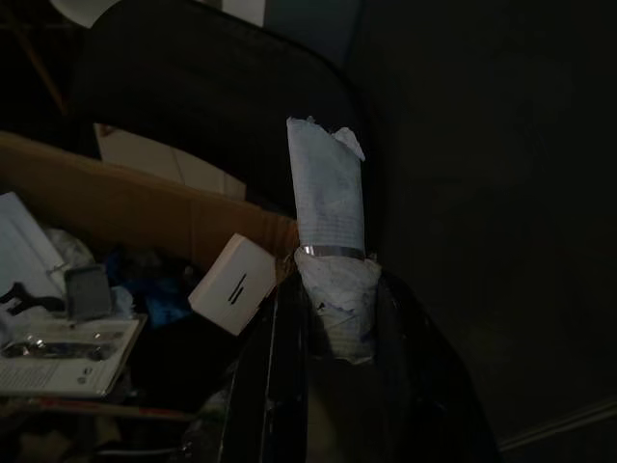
**How far back from the lens is the crumpled white paper wrapper at x=330, y=242? Tell me briefly.**
I'd say 3.7 in.

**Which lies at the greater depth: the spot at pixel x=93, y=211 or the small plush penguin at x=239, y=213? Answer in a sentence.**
I'd need a view that shows the small plush penguin, and this one doesn't.

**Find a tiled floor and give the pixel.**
No tiled floor in view, so I can't say.

